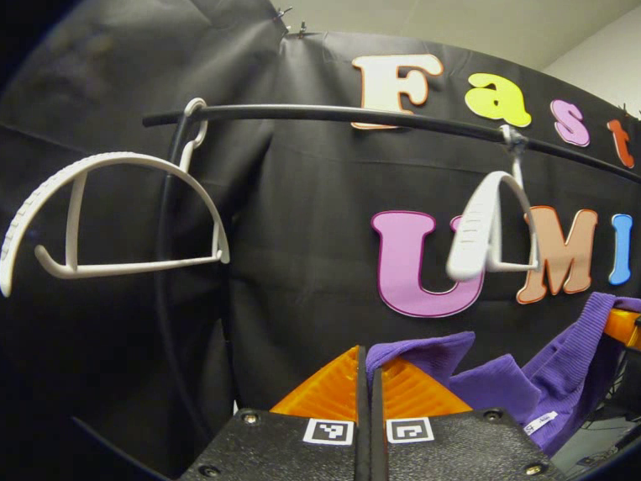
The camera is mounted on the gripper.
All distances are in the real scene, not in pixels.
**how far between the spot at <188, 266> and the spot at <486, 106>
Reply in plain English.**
Approximately 90.7 cm.

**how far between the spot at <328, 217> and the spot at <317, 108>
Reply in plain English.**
Approximately 40.3 cm.

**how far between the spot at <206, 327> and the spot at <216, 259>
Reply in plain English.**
Approximately 24.4 cm.

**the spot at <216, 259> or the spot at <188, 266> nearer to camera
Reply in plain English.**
The spot at <216, 259>.

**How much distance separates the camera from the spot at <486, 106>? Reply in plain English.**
It's about 59.4 cm away.

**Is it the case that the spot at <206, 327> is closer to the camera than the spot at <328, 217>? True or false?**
true

